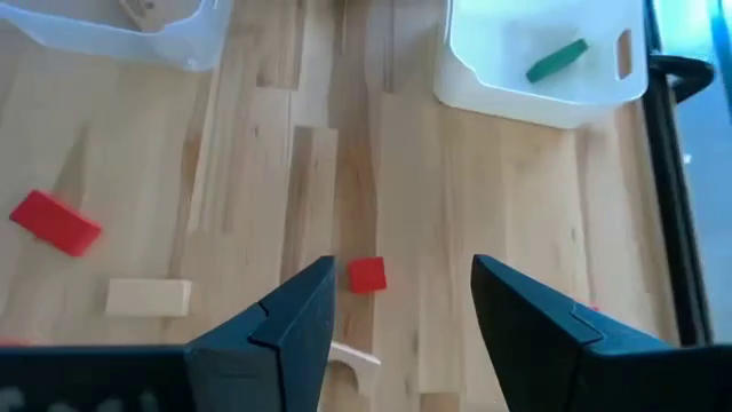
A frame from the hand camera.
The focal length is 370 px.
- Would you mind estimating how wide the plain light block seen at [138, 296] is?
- Around 3.0 centimeters.
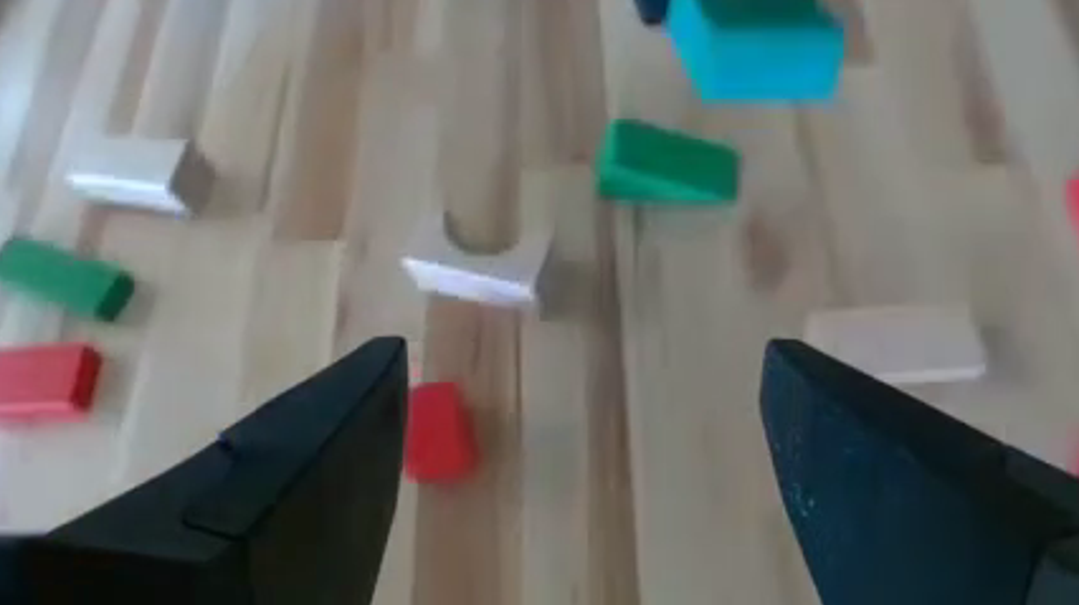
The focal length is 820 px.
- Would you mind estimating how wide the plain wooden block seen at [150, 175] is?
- Around 3.5 centimeters.
